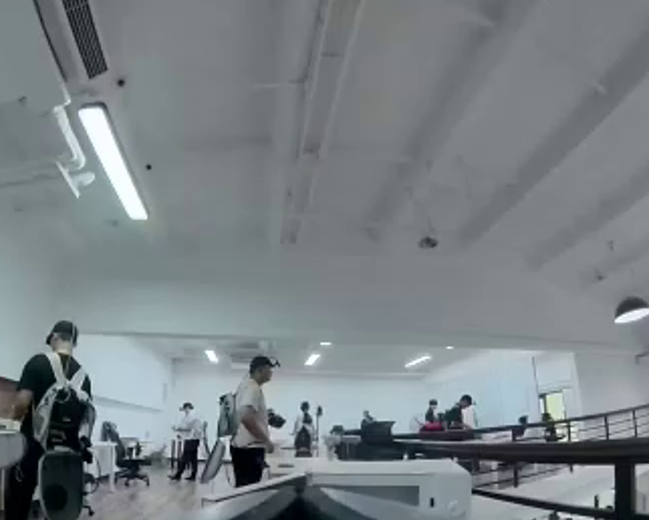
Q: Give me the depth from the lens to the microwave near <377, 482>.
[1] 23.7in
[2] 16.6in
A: [1]
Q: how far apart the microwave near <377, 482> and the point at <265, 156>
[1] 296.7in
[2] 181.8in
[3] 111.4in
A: [3]
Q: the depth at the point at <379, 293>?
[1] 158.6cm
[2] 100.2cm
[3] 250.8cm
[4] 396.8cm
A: [4]
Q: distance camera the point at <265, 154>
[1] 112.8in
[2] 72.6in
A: [1]
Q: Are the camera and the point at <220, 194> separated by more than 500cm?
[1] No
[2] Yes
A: [1]
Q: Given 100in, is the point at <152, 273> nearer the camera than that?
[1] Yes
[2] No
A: [2]
